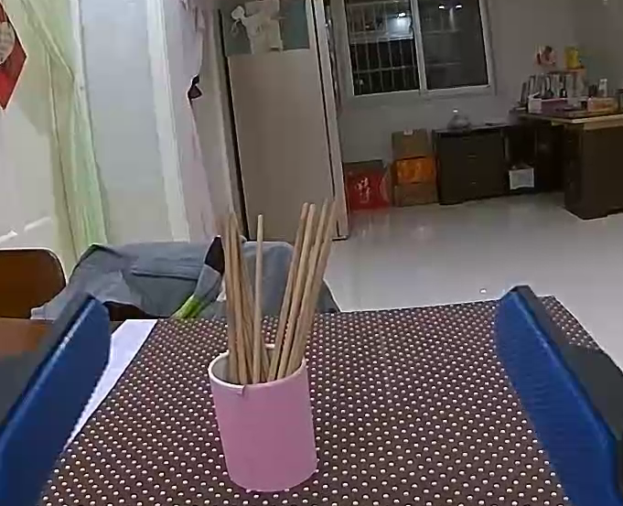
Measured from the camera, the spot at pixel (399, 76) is 489 cm away.
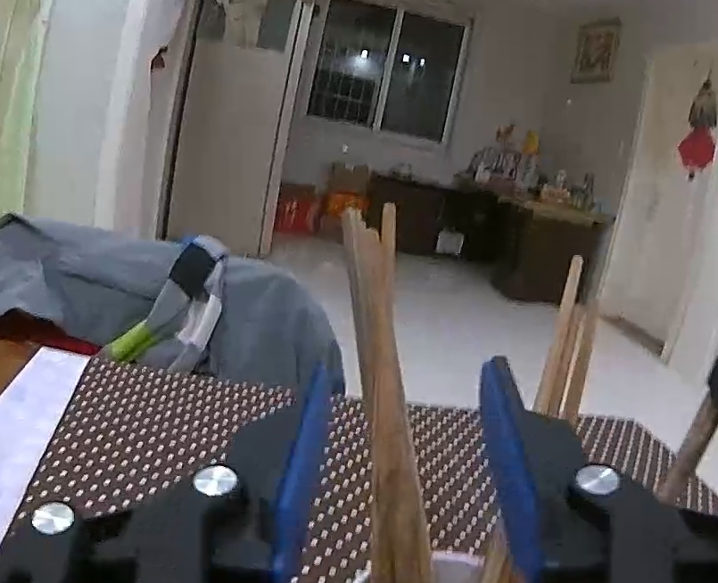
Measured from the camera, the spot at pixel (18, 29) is 155 cm away.
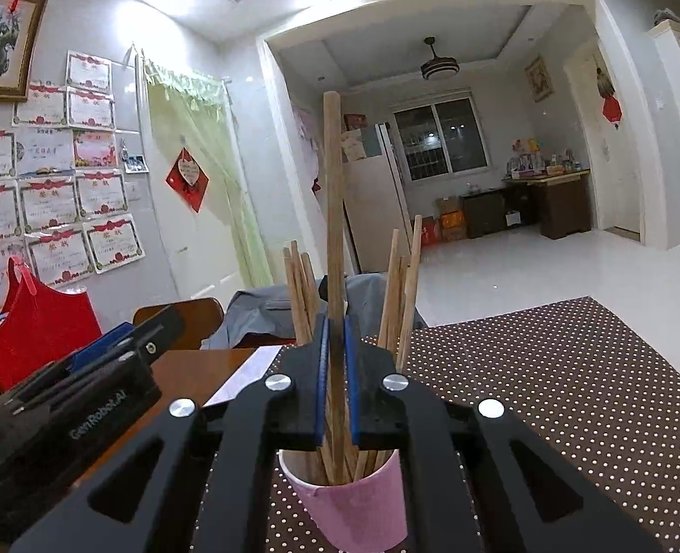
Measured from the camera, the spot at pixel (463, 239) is 419 cm away.
